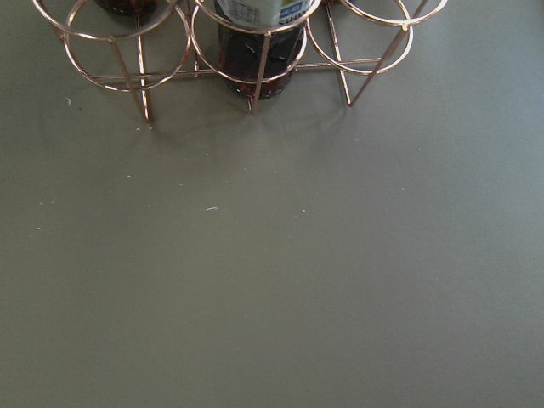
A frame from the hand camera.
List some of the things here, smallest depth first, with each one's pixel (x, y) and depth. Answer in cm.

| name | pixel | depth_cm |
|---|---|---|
| dark glass bottle | [240, 53] | 28.1 |
| copper wire rack | [354, 76] | 36.9 |

